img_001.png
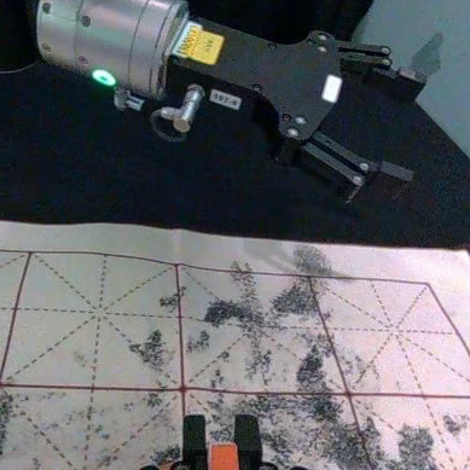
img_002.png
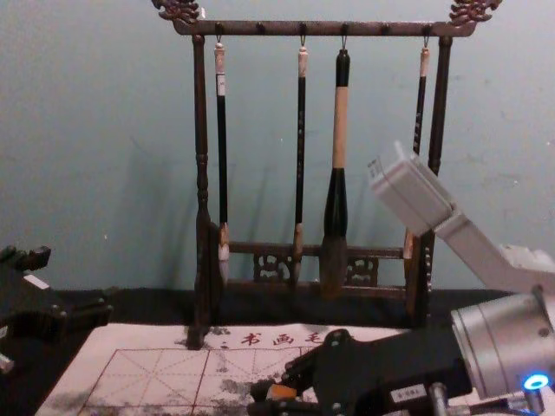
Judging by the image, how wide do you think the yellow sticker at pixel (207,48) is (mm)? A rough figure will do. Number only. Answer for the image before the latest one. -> 23
